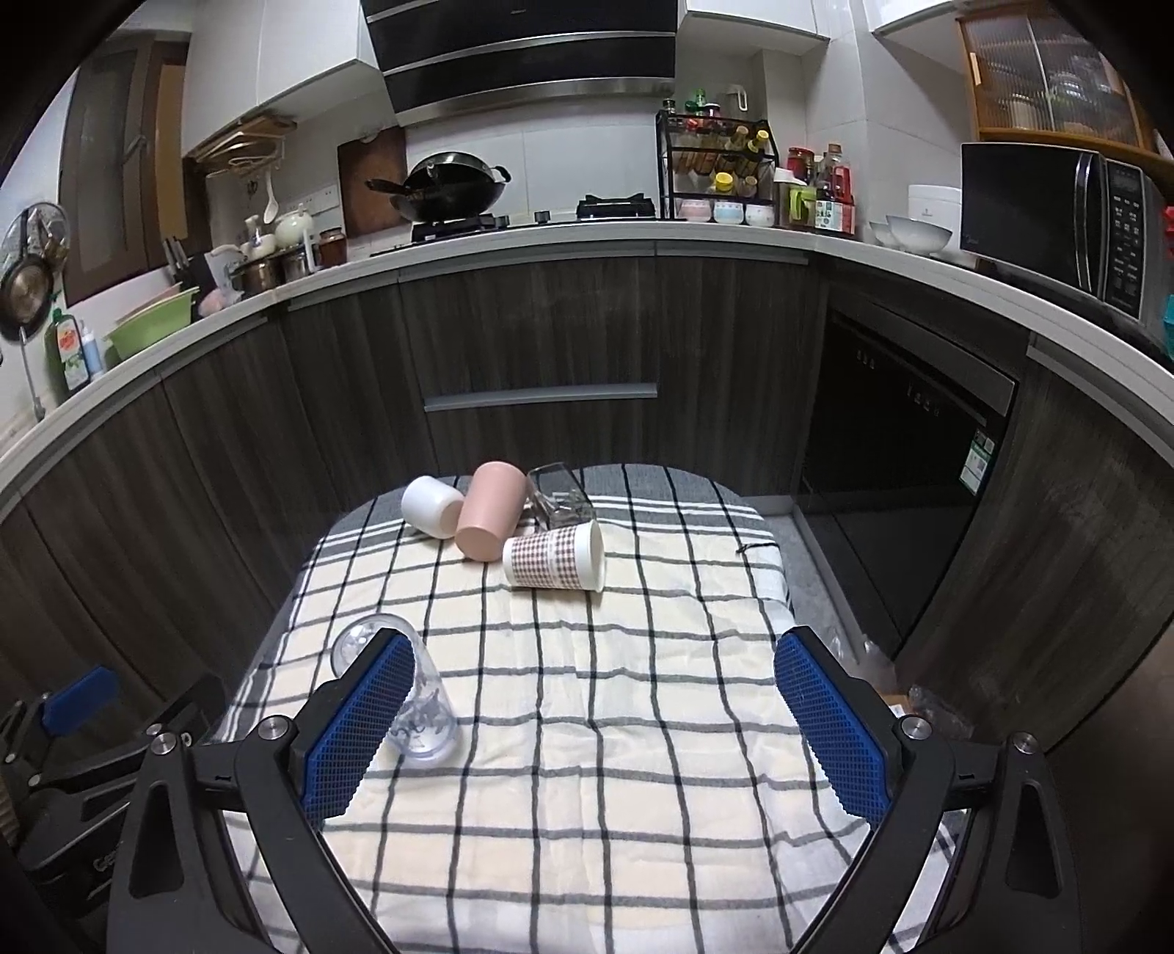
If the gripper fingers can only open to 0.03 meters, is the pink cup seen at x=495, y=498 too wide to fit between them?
Yes
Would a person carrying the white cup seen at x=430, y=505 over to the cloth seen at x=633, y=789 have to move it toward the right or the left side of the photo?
Right
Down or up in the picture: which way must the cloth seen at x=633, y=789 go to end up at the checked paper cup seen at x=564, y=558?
Up
